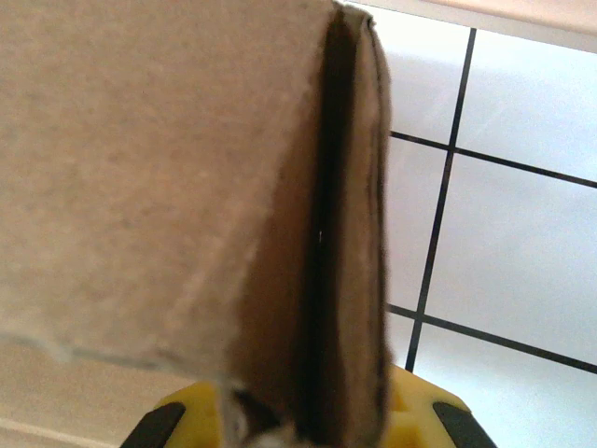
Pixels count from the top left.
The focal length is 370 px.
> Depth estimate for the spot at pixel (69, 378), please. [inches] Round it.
7 in
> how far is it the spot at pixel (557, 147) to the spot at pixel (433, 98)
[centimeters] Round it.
8 cm
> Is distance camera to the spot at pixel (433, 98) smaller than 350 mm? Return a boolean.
True
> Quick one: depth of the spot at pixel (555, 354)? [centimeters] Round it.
18 cm
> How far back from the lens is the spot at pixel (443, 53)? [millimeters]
238 mm
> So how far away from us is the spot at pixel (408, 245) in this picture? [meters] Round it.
0.19 m
